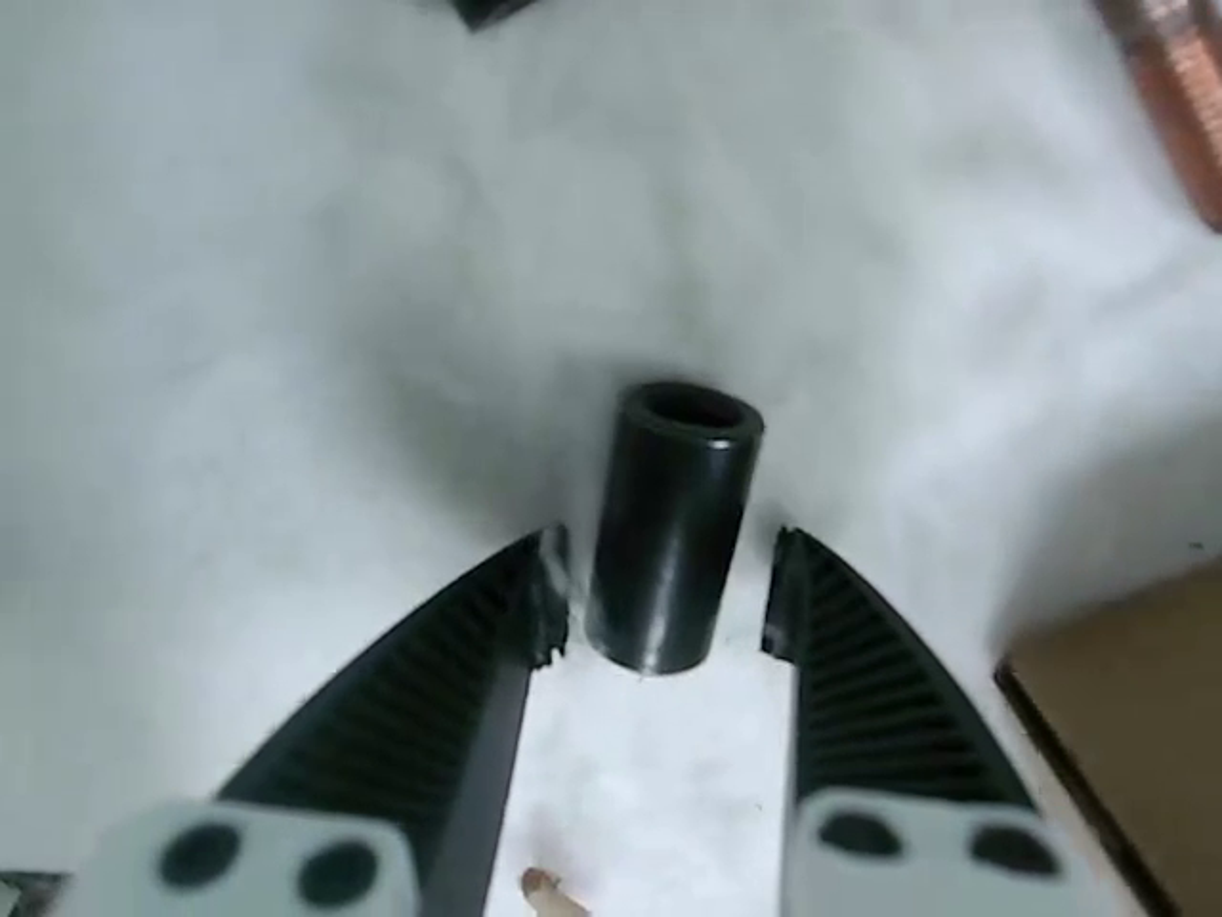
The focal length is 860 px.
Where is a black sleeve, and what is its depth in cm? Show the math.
Pixel: (671, 522)
Endpoints: (630, 669), (698, 384)
Size in pixels = √((698 - 630)² + (669 - 384)²) = 293 px
Actual size ≈ 4.4 cm
Depth = focal length × actual size / size in pixels = 860 × 4.4 / 293 = 12.9 cm
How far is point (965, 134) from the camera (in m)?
0.119
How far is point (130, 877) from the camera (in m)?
0.070
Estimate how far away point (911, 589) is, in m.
0.148
